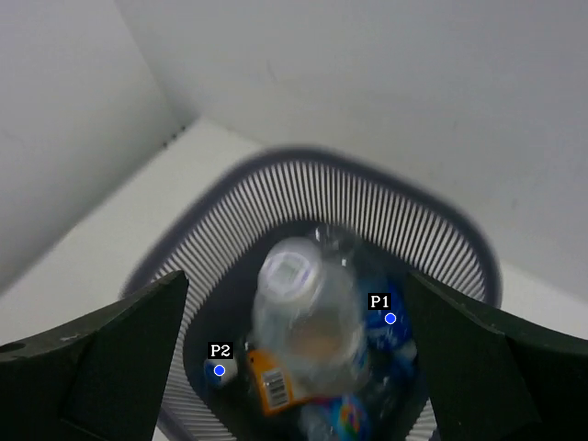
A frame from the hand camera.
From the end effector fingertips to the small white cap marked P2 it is 26.0 cm.
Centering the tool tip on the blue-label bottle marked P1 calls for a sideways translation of 10.5 cm to the right.
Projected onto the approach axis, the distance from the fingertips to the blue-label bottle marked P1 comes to 10.4 cm.
